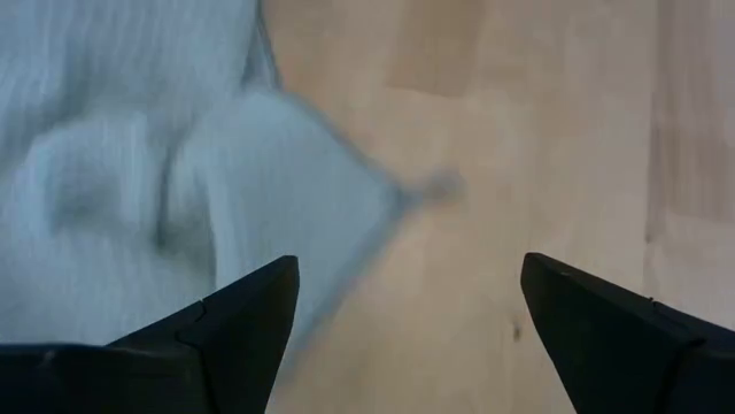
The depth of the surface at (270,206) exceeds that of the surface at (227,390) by 5 in.
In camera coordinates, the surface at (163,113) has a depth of 8 in.
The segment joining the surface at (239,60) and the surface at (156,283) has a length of 5 in.
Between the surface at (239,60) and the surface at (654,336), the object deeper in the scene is the surface at (239,60).
